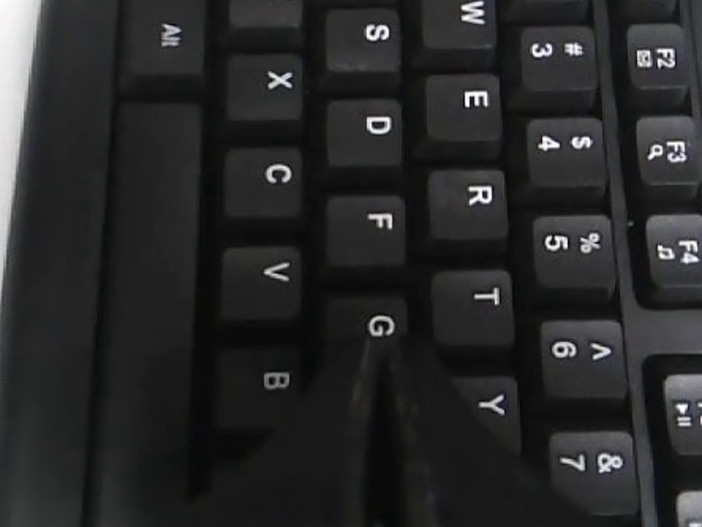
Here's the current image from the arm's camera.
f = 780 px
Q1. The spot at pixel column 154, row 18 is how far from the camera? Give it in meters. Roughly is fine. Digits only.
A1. 0.15

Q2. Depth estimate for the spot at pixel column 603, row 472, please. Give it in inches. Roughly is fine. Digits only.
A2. 5

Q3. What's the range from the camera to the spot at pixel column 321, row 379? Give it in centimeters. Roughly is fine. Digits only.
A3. 10

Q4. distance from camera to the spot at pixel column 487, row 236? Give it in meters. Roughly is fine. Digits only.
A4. 0.14

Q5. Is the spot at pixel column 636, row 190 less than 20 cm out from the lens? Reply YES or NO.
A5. YES

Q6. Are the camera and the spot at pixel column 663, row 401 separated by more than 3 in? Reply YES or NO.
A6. YES

